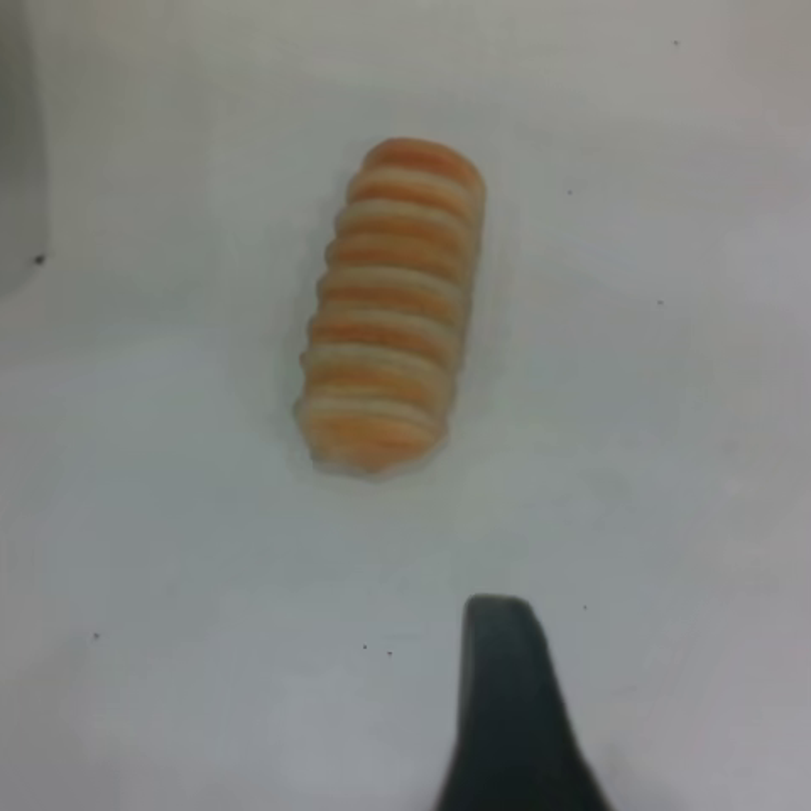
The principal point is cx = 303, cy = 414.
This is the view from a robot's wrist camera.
Question: so where's the bread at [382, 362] relative to the camera? x, y, z please, in mm, axes x right, y down, z forward.
Answer: (31, -20, 396)

